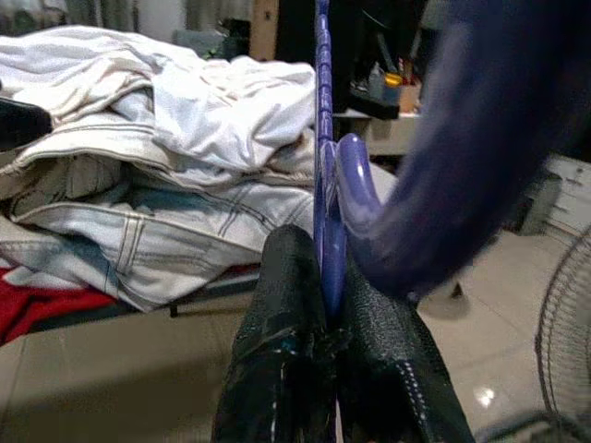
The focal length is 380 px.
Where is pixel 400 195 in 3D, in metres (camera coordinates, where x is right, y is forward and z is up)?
(0.016, 0.055, 0.003)

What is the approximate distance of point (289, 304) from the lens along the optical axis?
64 millimetres

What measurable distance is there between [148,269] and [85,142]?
118 millimetres

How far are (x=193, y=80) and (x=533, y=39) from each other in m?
0.37

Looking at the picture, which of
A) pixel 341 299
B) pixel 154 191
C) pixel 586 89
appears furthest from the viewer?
pixel 154 191

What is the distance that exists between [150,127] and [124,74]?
0.08 m

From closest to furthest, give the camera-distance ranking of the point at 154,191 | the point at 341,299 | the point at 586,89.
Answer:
the point at 586,89, the point at 341,299, the point at 154,191

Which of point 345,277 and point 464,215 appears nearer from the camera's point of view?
point 464,215

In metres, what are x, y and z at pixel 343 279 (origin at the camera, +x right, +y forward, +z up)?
(0.010, 0.073, -0.012)

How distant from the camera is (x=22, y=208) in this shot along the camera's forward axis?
321 millimetres

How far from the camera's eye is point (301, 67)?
0.41 meters

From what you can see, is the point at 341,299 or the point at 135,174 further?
the point at 135,174

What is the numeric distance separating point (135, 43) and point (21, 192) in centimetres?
20.4

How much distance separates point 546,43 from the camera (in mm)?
39

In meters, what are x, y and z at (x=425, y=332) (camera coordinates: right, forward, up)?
(0.022, 0.064, -0.020)

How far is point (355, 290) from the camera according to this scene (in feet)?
0.22

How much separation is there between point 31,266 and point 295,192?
0.24 meters

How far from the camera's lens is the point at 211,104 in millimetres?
362

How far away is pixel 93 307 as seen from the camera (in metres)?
0.32

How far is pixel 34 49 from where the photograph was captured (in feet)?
1.25

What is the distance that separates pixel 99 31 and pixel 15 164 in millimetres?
201

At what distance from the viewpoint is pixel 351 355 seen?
61 millimetres

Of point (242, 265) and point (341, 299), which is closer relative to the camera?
point (341, 299)
